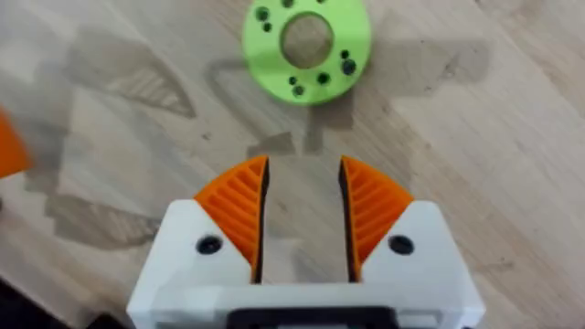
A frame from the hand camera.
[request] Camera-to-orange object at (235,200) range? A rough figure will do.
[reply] ~14 cm.
